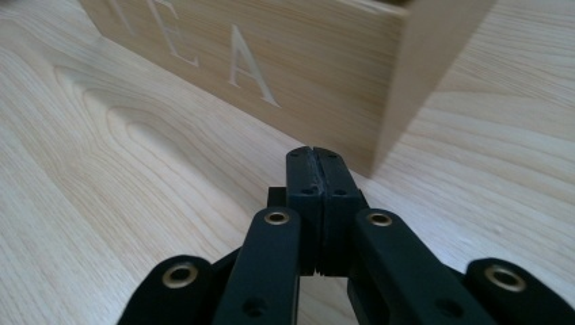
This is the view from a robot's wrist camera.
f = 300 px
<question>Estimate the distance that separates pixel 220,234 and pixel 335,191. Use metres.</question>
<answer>0.062 m</answer>
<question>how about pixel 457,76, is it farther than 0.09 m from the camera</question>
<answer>Yes.</answer>
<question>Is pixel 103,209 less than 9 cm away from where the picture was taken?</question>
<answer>No.</answer>
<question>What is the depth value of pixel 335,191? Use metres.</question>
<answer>Maybe 0.080 m.</answer>
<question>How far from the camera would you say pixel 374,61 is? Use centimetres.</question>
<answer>Estimated at 8.3 cm.</answer>
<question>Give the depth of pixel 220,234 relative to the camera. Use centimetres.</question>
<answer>Close to 12.1 cm.</answer>
